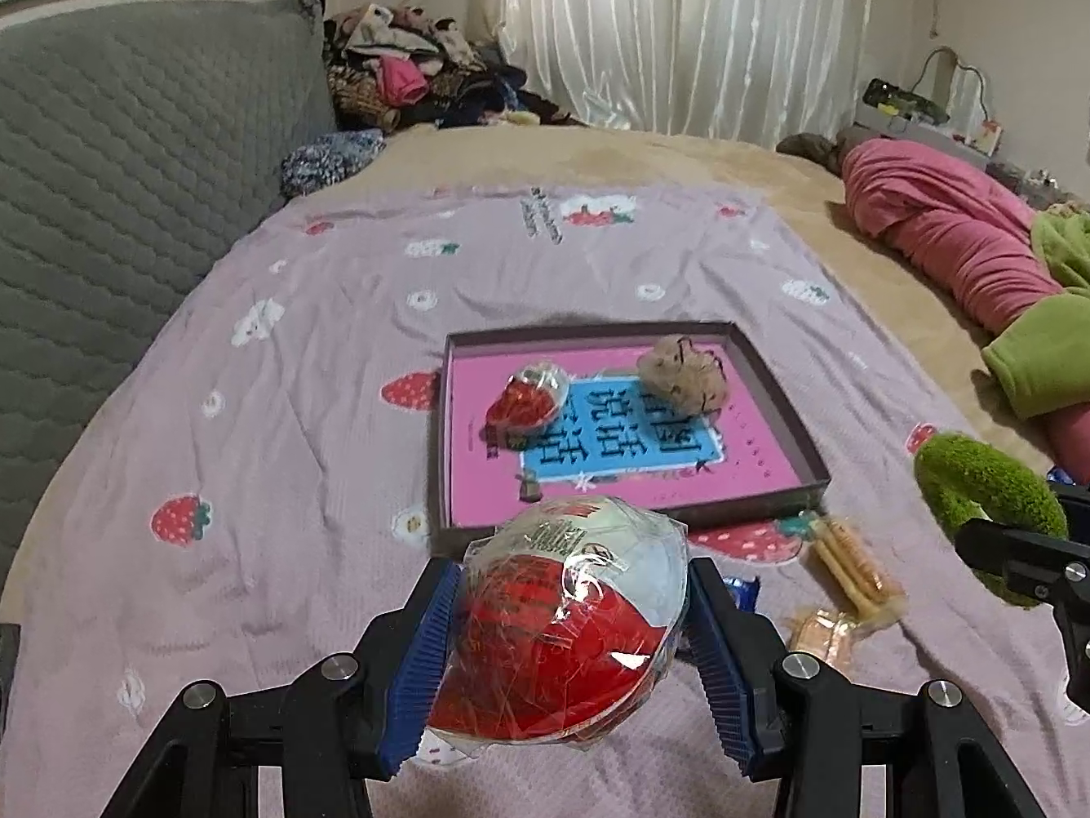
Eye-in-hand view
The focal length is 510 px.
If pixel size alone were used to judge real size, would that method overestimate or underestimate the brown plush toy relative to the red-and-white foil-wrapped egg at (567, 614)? underestimate
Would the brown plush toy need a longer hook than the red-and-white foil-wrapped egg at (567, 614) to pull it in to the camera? yes
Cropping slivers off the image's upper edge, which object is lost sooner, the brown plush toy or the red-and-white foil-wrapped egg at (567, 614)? the brown plush toy
